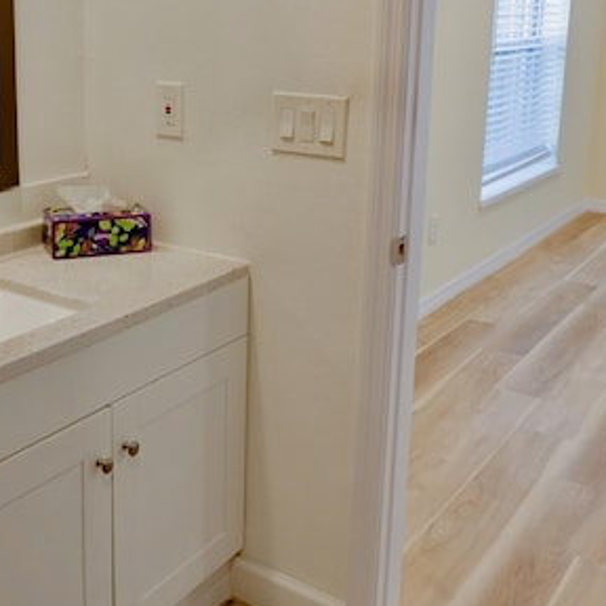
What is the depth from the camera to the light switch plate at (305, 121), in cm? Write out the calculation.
Edge pixels: (273, 122), (347, 122)
Actual size across the view ≈ 14.9 cm
Size in the image = 347 − 273 = 74 px
Focal length ≈ 880 px
Depth = focal length × actual size ÷ size in the image = 880 × 14.9 ÷ 74 = 177.2 cm
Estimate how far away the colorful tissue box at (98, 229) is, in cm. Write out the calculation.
Edge pixels: (43, 234), (152, 231)
Actual size across the view ≈ 24.6 cm
Size in the image = √((152 − 43)² + (234 − 231)²) = 109 px
Depth = focal length × actual size ÷ size in the image = 880 × 24.6 ÷ 109 = 198.6 cm
